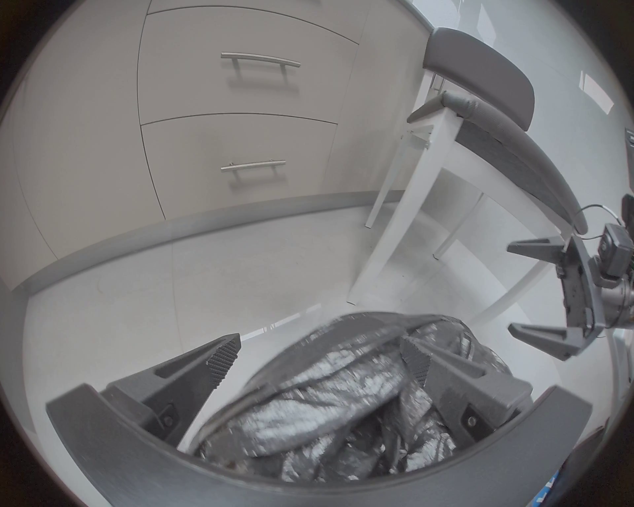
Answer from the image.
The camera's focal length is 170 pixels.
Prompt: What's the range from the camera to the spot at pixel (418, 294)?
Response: 0.481 m.

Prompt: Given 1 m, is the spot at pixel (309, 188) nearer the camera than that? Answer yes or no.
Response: Yes.

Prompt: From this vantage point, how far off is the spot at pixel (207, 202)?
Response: 0.365 m.

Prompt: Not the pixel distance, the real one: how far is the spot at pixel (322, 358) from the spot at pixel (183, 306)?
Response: 0.381 m.

